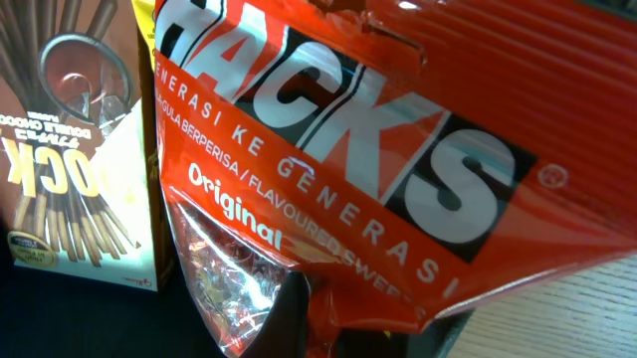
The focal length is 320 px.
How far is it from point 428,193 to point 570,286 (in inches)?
5.63

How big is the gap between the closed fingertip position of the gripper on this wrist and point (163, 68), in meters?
0.081

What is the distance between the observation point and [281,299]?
7.3cm

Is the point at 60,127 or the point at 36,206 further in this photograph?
the point at 36,206

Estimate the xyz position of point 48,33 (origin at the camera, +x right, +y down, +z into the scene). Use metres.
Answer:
(-0.094, -0.051, 0.113)

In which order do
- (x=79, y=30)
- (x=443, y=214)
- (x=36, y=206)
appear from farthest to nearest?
1. (x=36, y=206)
2. (x=79, y=30)
3. (x=443, y=214)

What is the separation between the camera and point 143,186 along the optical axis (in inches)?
5.51

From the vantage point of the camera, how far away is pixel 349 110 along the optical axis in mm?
81

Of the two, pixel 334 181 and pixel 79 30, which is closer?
pixel 334 181

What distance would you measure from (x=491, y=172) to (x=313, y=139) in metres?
0.043

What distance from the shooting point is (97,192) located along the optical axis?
0.469 feet

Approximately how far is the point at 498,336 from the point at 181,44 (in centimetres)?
21.6

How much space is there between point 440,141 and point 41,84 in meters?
0.143

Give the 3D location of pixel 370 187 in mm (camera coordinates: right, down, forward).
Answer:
(13, 2, 78)

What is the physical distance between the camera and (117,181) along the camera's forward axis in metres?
0.139

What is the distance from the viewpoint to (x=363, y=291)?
78mm

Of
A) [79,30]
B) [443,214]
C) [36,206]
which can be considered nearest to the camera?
[443,214]

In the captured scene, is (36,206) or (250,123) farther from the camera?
(36,206)

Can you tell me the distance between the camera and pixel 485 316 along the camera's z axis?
0.179 meters

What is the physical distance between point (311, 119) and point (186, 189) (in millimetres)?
46

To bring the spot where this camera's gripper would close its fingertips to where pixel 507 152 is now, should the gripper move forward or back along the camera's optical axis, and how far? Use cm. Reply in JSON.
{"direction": "back", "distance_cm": 2.0}

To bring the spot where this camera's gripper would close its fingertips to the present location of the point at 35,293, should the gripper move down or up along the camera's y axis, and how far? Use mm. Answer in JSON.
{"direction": "down", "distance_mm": 24}

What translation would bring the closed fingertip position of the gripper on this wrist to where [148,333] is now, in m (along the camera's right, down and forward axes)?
(-0.081, 0.041, 0.061)

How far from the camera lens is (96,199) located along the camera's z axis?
0.145 meters

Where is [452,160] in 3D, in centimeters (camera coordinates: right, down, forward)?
(3.2, -0.4, 7.6)

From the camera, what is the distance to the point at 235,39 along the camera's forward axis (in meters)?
0.090

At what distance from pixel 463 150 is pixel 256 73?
0.186 ft
